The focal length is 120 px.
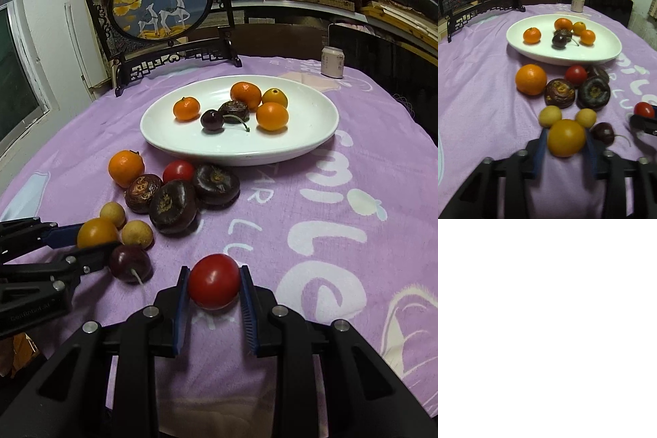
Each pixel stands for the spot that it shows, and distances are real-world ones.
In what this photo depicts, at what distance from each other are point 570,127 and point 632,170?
2.51 inches

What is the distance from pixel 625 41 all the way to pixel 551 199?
41.9 centimetres

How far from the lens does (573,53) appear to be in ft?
0.67

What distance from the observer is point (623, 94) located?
163 millimetres

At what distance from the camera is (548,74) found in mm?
180

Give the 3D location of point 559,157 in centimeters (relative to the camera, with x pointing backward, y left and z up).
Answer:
(-11.4, -1.1, -4.9)

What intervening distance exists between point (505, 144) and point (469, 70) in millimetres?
164

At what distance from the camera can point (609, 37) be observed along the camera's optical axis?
8.92 inches

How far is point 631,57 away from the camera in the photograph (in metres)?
0.22

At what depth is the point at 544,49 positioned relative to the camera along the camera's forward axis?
0.21m

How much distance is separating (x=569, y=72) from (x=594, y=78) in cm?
3.5

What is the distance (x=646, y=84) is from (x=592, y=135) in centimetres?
18.2

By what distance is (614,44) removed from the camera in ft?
0.68

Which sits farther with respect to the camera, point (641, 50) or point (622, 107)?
point (641, 50)

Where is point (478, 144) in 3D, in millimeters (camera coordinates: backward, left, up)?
(-119, 81, -41)

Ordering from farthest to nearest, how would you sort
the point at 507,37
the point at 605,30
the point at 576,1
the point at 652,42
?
the point at 652,42 > the point at 576,1 > the point at 605,30 > the point at 507,37

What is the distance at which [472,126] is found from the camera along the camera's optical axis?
13.0 cm

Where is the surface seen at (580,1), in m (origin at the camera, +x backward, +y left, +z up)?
(-0.380, -0.136, 0.520)

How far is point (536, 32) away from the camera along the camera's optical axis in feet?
0.67

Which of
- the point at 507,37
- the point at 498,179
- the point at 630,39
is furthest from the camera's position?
the point at 630,39

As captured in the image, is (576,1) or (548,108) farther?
(576,1)

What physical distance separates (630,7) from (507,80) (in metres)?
1.74

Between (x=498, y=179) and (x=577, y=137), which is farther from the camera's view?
(x=577, y=137)
